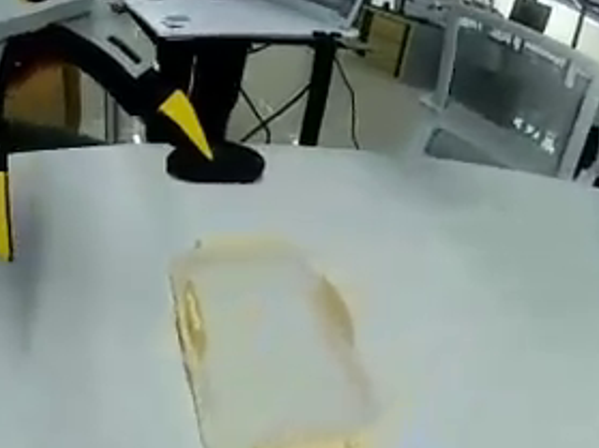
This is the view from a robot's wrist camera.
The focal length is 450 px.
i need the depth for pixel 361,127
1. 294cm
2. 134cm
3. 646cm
1
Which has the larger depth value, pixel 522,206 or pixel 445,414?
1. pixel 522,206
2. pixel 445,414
1
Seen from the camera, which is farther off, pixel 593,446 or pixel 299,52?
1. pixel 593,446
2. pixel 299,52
2
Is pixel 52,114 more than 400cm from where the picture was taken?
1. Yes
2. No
2
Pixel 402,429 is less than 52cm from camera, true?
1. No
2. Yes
2
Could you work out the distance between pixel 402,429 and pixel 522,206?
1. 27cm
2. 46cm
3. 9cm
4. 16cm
2
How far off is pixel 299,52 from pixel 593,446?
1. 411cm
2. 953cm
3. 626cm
1
